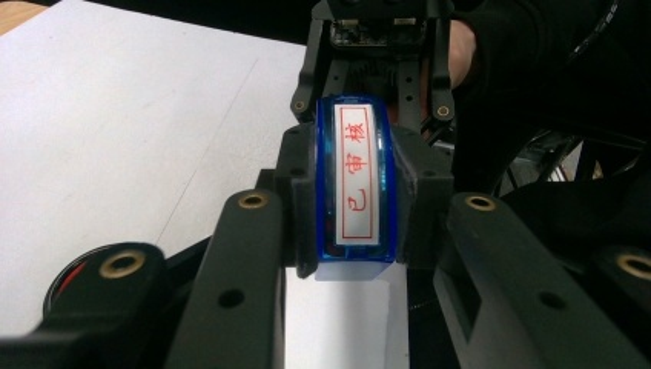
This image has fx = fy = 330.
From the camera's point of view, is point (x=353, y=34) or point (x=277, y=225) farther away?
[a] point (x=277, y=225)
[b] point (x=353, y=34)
[b] point (x=353, y=34)

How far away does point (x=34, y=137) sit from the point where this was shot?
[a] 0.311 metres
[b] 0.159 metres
[a] 0.311 metres

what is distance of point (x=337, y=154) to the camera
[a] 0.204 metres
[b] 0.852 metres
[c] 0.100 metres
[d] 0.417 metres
[c] 0.100 metres

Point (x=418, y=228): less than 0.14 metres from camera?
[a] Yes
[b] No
[a] Yes

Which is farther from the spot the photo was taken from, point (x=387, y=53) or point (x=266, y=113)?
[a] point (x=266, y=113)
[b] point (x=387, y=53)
[a] point (x=266, y=113)

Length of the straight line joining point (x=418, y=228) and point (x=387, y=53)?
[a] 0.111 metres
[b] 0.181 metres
[a] 0.111 metres

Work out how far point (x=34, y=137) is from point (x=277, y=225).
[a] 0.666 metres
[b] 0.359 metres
[b] 0.359 metres

